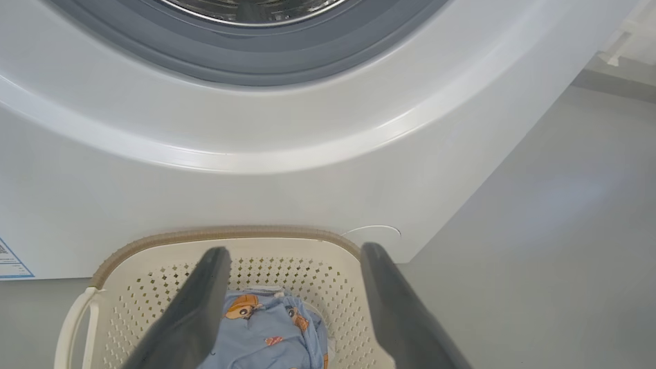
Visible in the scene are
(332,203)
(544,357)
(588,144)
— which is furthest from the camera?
(588,144)

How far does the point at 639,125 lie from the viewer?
1.203 meters

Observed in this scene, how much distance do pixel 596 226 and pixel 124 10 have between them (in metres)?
0.909

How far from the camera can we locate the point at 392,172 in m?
0.345

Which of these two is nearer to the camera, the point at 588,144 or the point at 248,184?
the point at 248,184

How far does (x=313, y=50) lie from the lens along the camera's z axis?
0.250 meters

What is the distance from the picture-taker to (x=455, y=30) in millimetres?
257

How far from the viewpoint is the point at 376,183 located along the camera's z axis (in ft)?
1.157

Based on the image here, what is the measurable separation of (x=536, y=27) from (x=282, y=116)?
0.654 feet

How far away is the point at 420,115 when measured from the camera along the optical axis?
0.302 meters

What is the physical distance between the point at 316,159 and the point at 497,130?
0.558 ft

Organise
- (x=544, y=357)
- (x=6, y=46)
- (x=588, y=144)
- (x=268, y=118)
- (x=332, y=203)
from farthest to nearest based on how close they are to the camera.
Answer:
(x=588, y=144) > (x=544, y=357) > (x=332, y=203) > (x=268, y=118) > (x=6, y=46)

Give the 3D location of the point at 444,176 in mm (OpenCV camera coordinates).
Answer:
(121, -8, 368)

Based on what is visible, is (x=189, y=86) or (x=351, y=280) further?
(x=351, y=280)

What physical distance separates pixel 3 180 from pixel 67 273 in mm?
164

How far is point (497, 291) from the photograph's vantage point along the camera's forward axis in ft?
1.833

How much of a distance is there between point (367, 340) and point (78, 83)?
0.341 m

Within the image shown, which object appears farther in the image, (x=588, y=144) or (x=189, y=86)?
(x=588, y=144)

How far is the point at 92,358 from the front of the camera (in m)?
0.250

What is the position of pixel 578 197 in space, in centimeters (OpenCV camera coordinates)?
(56.9, 3.1, 80.8)

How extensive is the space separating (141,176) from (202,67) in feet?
0.351

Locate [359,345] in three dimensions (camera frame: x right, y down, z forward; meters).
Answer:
(0.034, 0.174, 0.366)

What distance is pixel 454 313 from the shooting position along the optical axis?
0.507 metres
